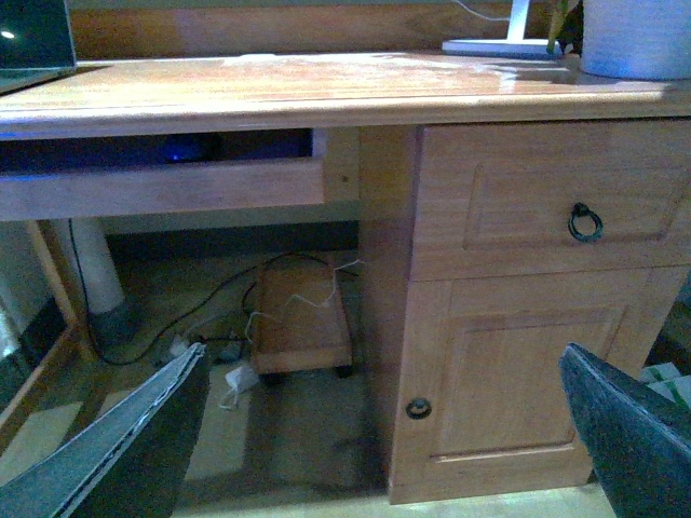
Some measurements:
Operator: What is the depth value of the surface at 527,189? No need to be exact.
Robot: 483mm
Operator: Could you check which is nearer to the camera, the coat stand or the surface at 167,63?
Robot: Not found
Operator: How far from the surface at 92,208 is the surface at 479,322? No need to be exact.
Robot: 488mm
